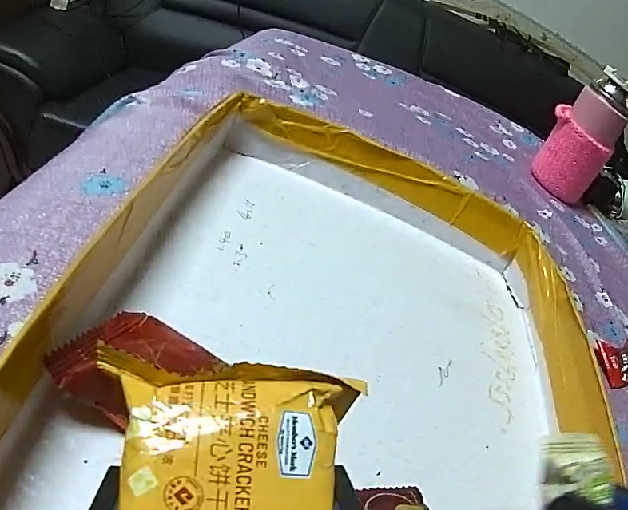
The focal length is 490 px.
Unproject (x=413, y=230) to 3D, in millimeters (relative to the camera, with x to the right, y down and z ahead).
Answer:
(66, -18, 323)

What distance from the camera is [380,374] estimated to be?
0.684ft

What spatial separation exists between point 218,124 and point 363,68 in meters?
0.452

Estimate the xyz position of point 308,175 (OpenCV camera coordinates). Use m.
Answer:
(-0.002, -0.052, 0.318)

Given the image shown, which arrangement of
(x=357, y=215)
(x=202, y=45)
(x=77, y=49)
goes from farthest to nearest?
(x=202, y=45)
(x=77, y=49)
(x=357, y=215)

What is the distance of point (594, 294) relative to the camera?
39.1 cm

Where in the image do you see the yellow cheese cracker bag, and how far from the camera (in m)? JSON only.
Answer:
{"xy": [229, 500], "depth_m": 0.087}

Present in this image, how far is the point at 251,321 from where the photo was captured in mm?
202

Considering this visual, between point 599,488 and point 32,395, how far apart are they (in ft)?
0.580

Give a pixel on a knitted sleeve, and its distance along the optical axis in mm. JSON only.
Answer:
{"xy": [582, 141], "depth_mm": 516}

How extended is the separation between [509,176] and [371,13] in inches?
41.07

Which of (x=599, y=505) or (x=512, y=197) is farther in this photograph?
(x=512, y=197)

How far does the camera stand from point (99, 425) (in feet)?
0.451

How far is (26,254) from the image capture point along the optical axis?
0.587 feet

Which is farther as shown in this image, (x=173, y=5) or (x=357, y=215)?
(x=173, y=5)

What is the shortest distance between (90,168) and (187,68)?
0.218m

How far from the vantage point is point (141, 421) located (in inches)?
3.61

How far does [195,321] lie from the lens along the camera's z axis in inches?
7.48

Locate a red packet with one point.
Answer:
[133, 349]

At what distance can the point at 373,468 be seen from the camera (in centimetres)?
16.9
